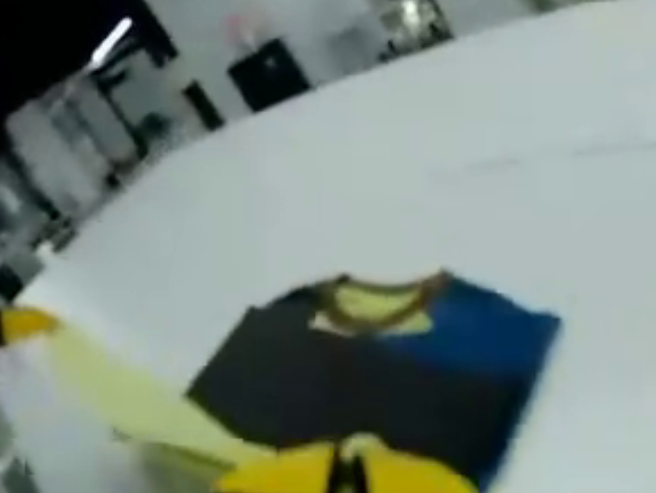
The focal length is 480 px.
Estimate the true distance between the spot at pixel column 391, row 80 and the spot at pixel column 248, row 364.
82.8 cm
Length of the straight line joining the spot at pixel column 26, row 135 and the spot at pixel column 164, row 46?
304.3 cm
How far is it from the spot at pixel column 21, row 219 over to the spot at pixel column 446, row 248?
578.8 cm
